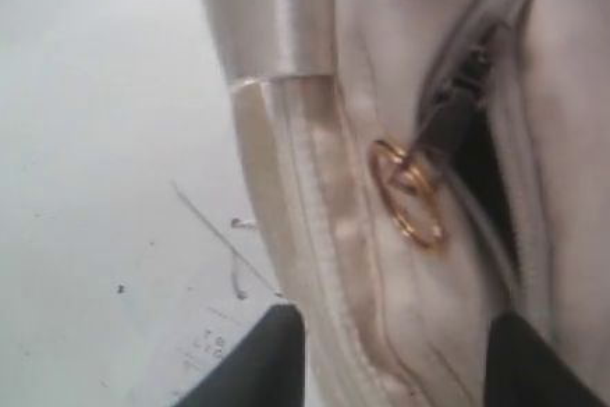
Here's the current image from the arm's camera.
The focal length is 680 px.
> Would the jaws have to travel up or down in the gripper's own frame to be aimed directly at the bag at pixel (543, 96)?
up
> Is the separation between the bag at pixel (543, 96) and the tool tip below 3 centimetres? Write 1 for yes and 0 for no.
0
